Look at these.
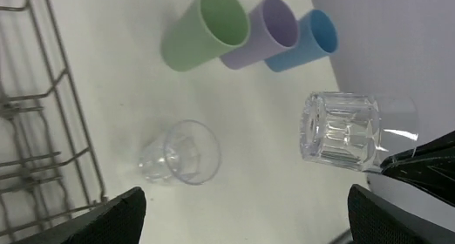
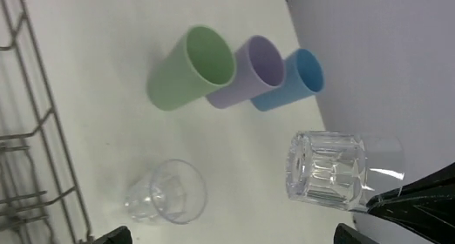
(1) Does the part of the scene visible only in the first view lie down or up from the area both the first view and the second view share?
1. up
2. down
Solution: 2.
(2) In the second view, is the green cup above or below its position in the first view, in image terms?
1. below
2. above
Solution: 1.
